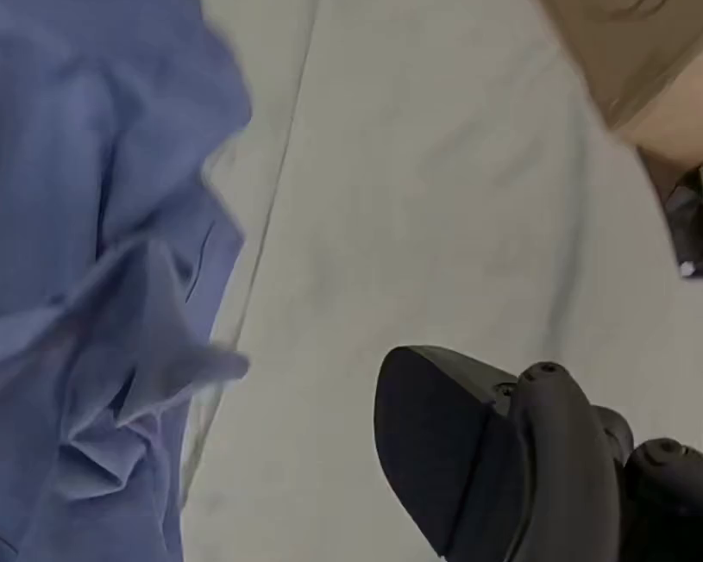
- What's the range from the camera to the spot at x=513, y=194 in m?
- 0.375 meters
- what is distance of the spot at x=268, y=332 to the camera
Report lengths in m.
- 0.244 meters
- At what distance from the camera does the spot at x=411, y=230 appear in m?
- 0.310 meters
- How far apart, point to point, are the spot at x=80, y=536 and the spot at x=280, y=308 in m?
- 0.144 meters
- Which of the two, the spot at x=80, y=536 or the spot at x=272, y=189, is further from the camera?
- the spot at x=272, y=189
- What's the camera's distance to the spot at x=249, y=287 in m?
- 0.245 meters
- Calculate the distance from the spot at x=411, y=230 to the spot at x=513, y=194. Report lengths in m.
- 0.115 meters
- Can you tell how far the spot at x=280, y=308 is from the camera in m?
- 0.251 meters
